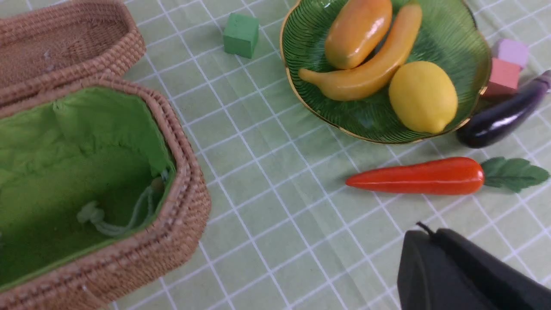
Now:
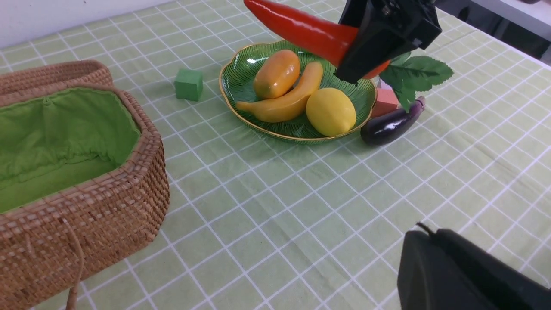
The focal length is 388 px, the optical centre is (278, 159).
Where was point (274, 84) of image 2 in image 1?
[354, 52]
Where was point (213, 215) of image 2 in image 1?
[259, 228]
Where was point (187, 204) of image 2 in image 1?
[231, 211]
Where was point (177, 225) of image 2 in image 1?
[217, 240]
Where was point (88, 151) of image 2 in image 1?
[118, 143]
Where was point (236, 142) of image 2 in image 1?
[293, 126]
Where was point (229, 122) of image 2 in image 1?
[288, 94]
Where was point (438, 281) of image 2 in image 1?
on the gripper
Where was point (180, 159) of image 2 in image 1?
[226, 147]
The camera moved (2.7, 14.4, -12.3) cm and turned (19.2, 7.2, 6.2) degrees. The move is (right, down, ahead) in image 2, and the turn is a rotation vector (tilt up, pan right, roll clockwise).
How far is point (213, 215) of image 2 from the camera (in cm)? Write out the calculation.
Same point in image 1: (259, 228)
Lens distortion: small
With the camera's turn undone = (259, 228) rotated by (-19.2, -7.2, -6.2) degrees = (220, 384)
Shift in y = 384 − 215 = 169 px
Pixels from centre = 384 − 159 = 225 px
Depth = (focal length × move down − pixels from centre × move ahead) ÷ shift = (388 × 14.4 − 225 × (-12.3)) ÷ 169 = (5587.2 − (-2767.5)) ÷ 169 = 8354.7 ÷ 169 = 49.4 cm
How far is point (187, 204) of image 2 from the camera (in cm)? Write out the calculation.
Same point in image 1: (231, 211)
Lens distortion: small
With the camera's turn undone = (231, 211) rotated by (-19.2, -7.2, -6.2) degrees = (186, 367)
Shift in y = 367 − 204 = 163 px
Pixels from centre = 367 − 159 = 208 px
Depth = (focal length × move down − pixels from centre × move ahead) ÷ shift = (388 × 14.4 − 208 × (-12.3)) ÷ 163 = (5587.2 − (-2558.4)) ÷ 163 = 8145.6 ÷ 163 = 50.0 cm
